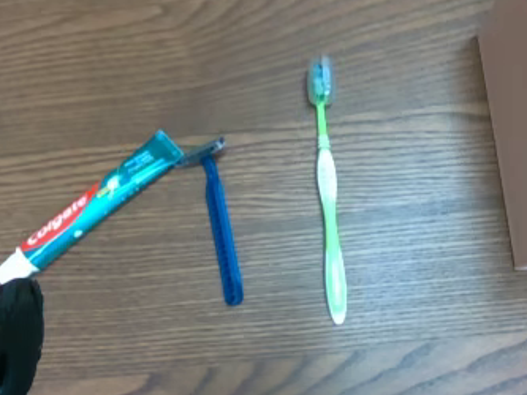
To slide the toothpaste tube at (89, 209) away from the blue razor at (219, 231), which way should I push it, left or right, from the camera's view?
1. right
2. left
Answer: 2. left
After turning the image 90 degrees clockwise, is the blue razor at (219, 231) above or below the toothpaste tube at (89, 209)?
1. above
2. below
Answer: 2. below
